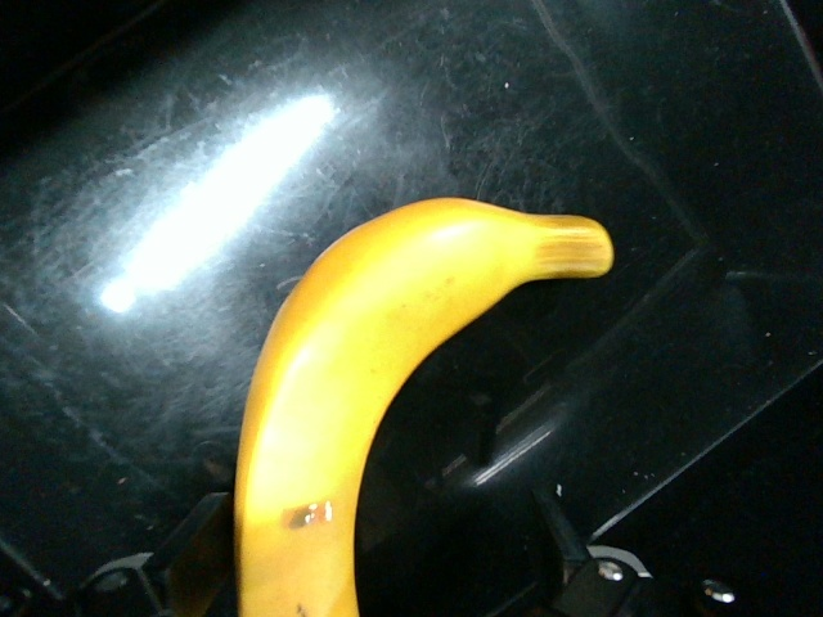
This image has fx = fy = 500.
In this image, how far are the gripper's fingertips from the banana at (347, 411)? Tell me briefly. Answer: approx 0.052 meters
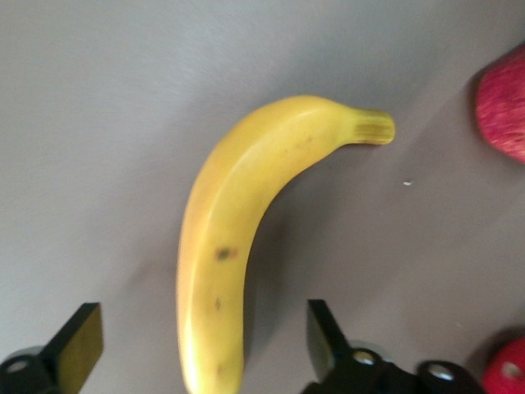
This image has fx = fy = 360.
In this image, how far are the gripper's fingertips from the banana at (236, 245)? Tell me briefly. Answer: approx 0.033 meters
